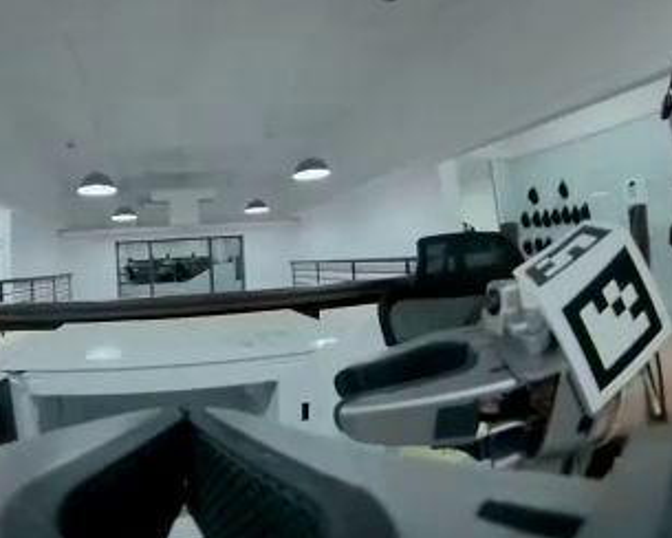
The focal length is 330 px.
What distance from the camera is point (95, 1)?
185.9cm

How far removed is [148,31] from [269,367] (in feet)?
12.053

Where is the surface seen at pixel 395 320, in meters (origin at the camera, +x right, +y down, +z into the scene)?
(0.168, 0.143, 0.991)

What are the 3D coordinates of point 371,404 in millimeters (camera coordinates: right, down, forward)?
(23, 78, 198)

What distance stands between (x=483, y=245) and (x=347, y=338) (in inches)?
29.55

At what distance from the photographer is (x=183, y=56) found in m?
2.994

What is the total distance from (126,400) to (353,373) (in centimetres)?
44.3

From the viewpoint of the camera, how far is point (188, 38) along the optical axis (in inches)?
109.63

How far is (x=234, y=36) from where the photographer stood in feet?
9.785

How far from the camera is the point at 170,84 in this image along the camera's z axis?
3.362 metres

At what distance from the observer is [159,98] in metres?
3.531

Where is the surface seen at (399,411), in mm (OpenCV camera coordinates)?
(38, 77, 190)

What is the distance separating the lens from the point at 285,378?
1.217 ft

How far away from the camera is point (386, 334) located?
3.229 ft

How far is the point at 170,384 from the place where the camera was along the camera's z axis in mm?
316
